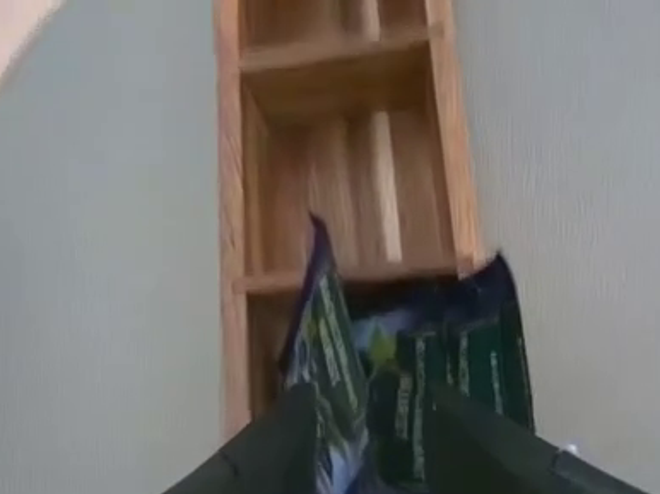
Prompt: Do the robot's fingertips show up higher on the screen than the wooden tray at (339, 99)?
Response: no

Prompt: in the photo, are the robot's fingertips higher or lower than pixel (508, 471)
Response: higher

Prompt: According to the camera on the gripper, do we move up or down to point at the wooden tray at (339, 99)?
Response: up

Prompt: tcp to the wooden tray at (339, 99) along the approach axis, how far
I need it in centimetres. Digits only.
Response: 12.0

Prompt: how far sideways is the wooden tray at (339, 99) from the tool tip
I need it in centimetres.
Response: left by 0.5

